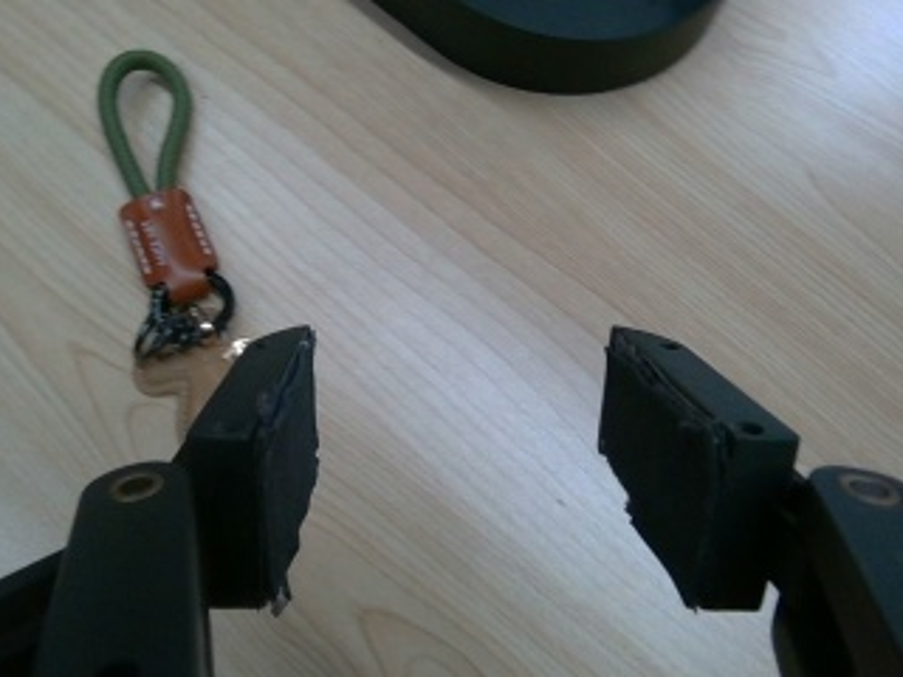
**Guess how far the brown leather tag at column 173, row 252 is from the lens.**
I'd say 207 mm.

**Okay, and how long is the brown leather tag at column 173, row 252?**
My estimate is 40 mm.

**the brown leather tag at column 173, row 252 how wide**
Approximately 24 mm.

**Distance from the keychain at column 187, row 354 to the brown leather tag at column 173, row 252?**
Around 35 mm.

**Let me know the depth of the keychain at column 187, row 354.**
Depth: 202 mm.

